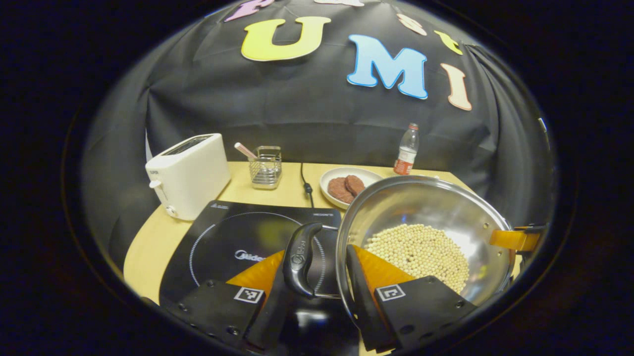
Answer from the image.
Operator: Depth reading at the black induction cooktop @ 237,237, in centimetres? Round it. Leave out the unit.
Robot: 22
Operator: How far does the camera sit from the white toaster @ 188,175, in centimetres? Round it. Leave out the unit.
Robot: 26
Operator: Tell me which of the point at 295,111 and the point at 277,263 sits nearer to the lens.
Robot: point at 277,263
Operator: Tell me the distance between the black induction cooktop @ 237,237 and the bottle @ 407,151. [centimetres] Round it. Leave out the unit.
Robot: 52
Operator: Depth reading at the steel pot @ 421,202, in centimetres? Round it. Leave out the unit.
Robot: 21
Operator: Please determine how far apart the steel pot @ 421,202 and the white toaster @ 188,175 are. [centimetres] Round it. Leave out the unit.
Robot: 45
